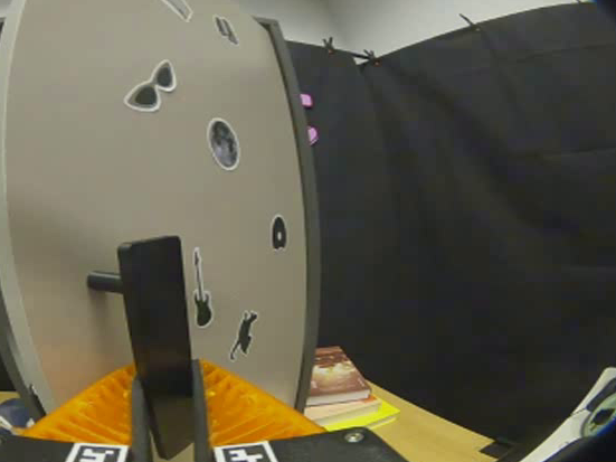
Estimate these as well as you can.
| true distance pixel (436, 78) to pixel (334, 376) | 12.4 in |
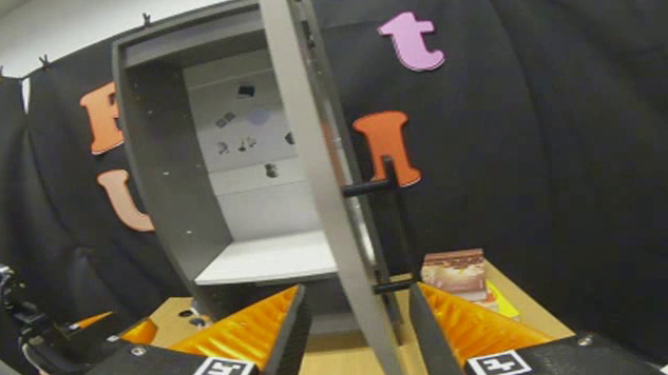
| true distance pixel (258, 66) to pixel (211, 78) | 1.6 in |
